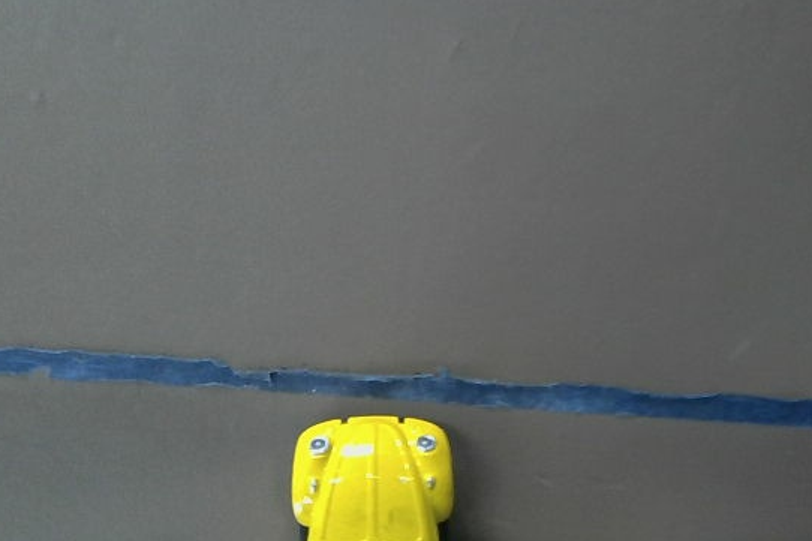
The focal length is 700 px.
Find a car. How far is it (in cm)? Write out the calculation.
Position in the image: (370, 474)
Opposite edges: (292, 504), (451, 504)
Size in pixels = 451 - 292 = 159 px
Real size: about 4.7 cm
Depth = focal length * real size / size in pixels = 700 * 4.7 / 159 = 20.7 cm
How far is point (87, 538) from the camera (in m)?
0.223
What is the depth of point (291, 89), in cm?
21.3
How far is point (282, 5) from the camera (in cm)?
21.1
